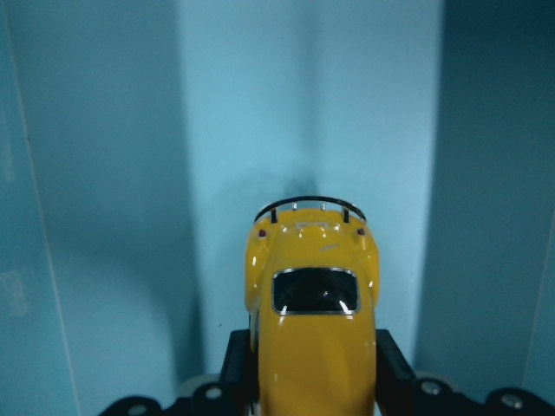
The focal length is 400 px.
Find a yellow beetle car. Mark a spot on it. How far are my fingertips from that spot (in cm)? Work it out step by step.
Where the fingertips would meet: at (308, 353), depth: about 16.0 cm
Yellow beetle car: at (313, 264), depth: about 12.6 cm
Forward = object depth - fingertip depth = 12.6 - 16.0 = -3.4 cm
Right of the fingertips: about -0.1 cm
Down from the fingertips: about -4.0 cm
Distance = sqrt(forward^2 + right^2 + down^2) = sqrt((-3.4)^2 + (-0.1)^2 + (-4.0)^2) = 5.3 cm
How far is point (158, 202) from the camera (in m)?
0.163
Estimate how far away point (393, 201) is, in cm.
17.1
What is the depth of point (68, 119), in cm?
15.1
